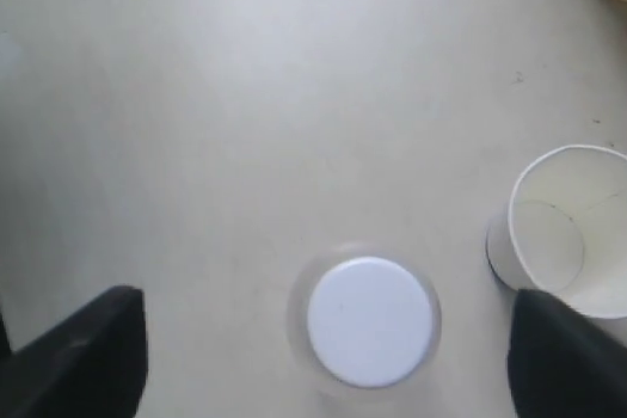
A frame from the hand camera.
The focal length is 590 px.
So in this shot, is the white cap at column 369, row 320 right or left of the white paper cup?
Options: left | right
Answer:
left
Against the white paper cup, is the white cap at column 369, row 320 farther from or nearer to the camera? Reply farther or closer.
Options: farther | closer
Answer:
closer
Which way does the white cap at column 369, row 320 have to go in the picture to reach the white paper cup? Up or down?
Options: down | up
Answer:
up
